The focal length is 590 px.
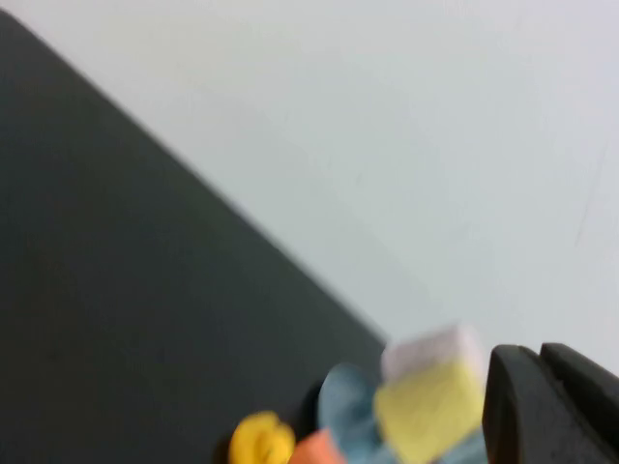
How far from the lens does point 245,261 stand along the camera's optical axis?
61.9 cm

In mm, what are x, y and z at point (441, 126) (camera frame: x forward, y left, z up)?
(662, -146, 125)

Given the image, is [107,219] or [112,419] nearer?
[112,419]

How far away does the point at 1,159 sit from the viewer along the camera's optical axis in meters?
0.418

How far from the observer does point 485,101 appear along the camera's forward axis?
64.9cm

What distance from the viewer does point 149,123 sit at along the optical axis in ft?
2.057

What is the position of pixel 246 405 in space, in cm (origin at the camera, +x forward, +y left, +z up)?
(47.6, 5.3, -13.6)

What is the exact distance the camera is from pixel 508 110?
65.8 centimetres

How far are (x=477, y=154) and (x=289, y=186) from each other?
22.2 centimetres

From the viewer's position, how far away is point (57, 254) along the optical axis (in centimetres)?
40.7

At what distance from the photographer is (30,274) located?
0.377 meters

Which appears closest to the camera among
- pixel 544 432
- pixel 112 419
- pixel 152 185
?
pixel 544 432

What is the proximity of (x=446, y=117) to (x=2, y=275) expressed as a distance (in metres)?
0.476

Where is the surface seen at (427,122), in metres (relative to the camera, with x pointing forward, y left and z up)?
(0.658, -0.130, 0.129)

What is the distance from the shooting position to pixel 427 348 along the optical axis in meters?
0.585

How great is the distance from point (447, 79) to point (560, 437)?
23.38 inches

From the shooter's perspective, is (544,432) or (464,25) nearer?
(544,432)

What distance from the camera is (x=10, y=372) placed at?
1.064ft

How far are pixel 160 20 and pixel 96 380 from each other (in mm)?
356

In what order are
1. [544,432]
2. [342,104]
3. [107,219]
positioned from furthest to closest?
[342,104] → [107,219] → [544,432]

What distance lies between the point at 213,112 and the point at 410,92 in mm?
213

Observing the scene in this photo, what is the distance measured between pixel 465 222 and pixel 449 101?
6.80 inches

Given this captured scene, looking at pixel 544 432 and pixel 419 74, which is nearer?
pixel 544 432
